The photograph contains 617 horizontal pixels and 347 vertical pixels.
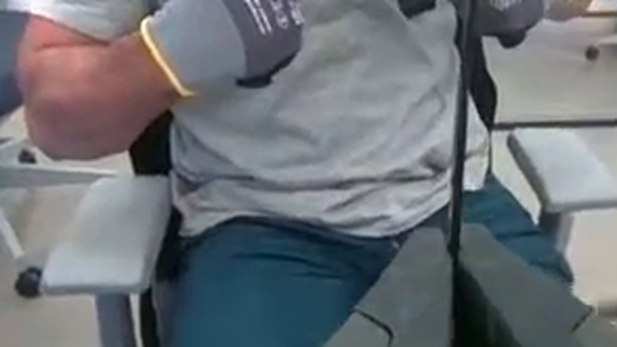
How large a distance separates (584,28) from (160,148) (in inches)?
110.61

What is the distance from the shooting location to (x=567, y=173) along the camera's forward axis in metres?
0.770

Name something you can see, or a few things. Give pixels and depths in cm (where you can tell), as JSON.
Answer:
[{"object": "seated person", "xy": [317, 66], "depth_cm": 65.4}, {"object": "zip tie strip", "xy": [458, 205]}]

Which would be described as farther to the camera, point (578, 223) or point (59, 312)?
point (578, 223)

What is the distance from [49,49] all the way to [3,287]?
3.470 ft

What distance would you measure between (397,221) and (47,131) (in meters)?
0.337

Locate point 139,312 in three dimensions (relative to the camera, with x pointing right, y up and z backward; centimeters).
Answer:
(-18.6, -15.4, -79.5)

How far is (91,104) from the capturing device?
1.866 ft

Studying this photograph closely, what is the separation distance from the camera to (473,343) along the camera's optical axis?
8.6cm

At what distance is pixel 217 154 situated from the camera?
2.368 ft

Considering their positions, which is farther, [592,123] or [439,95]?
[592,123]

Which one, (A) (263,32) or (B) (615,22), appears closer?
(A) (263,32)

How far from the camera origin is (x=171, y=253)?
76.8cm

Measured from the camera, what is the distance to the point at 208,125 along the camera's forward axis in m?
0.715

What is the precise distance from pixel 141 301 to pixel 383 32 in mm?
405

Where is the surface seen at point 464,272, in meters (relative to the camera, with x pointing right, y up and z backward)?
(0.020, -0.013, -0.087)

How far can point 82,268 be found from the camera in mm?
634

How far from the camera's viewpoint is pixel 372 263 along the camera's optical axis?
2.225ft
